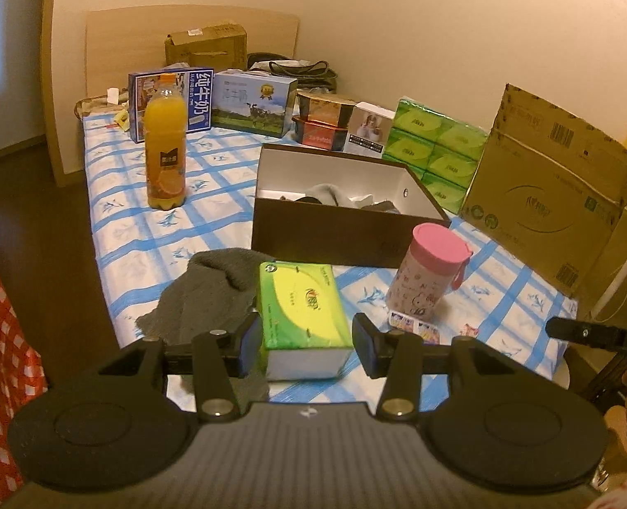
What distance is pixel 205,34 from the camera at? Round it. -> ~121 cm
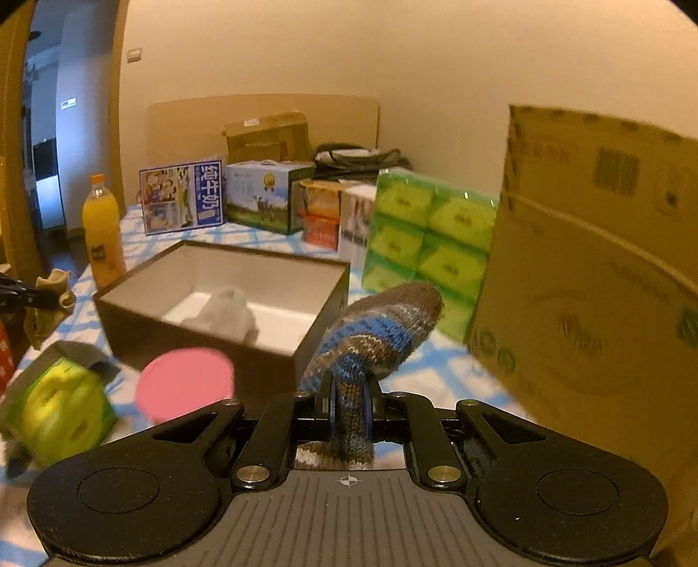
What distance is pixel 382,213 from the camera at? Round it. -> ~62 cm
